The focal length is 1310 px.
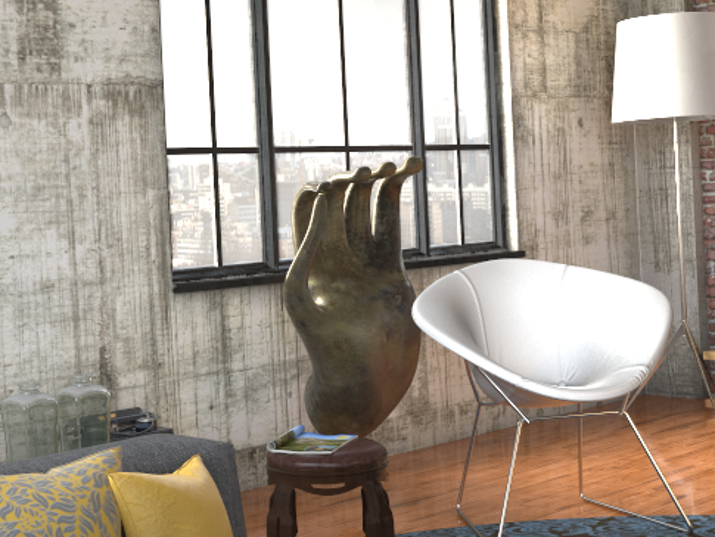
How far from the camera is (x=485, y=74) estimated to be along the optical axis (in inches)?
295

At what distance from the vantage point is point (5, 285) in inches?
200

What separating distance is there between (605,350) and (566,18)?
123 inches

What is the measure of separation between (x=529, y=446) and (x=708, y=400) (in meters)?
1.35

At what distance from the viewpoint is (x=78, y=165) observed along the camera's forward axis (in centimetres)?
534

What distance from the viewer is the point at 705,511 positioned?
5462 mm

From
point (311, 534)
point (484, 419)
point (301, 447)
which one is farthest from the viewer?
point (484, 419)

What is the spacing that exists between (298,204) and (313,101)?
3.02 ft

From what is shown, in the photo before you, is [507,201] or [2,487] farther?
[507,201]

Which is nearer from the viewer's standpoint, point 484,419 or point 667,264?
point 484,419

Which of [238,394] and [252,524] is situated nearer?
[252,524]

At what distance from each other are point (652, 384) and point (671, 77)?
83.2 inches

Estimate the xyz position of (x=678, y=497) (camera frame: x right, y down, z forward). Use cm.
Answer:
(133, 95, 570)

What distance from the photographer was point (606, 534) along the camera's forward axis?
16.8 feet

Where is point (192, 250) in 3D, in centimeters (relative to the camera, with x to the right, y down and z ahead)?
(-75, -8, 593)

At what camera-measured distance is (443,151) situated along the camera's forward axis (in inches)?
284

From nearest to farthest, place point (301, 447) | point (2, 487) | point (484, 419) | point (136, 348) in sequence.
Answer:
point (2, 487) < point (301, 447) < point (136, 348) < point (484, 419)

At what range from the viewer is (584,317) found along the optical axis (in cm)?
548

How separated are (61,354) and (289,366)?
1.30m

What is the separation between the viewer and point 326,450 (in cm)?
441

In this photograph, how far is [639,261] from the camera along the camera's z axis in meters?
8.44

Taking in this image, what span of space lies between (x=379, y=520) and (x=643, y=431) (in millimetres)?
2866

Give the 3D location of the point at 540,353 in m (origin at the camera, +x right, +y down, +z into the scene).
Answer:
(0.75, 0.35, 5.52)
